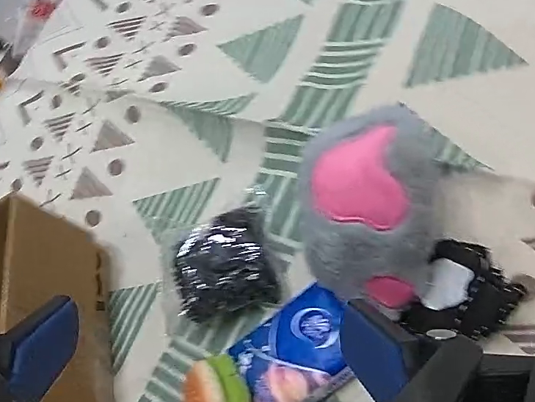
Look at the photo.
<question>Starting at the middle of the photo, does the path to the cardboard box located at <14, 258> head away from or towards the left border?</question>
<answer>towards</answer>
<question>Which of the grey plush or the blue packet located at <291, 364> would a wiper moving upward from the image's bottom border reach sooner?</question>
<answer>the blue packet</answer>
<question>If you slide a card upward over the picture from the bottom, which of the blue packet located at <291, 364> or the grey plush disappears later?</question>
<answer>the grey plush</answer>
